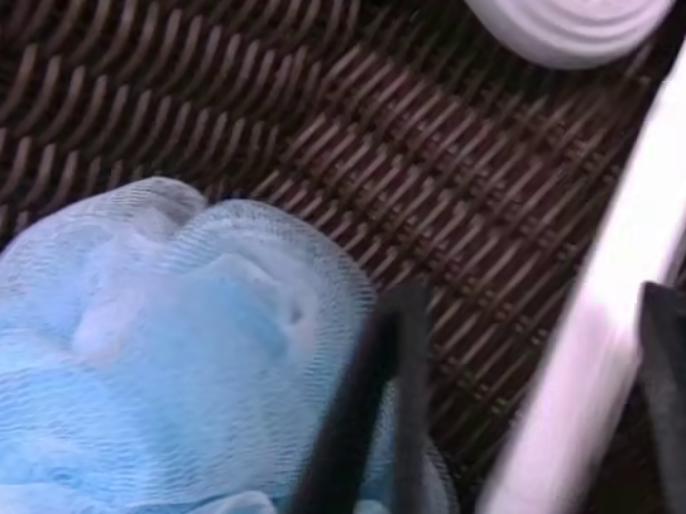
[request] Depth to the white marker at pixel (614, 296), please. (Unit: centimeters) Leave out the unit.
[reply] 16.3
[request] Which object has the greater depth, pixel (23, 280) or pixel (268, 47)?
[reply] pixel (268, 47)
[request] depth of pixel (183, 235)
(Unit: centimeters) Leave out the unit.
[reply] 15.8
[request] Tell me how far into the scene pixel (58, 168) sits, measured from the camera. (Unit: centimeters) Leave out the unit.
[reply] 21.5
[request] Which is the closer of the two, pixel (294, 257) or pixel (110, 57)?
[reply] pixel (294, 257)
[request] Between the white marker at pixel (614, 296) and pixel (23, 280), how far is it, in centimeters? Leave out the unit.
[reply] 11.6
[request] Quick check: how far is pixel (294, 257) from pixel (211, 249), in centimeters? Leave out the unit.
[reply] 1.5
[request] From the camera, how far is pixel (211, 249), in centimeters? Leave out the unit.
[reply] 15.1
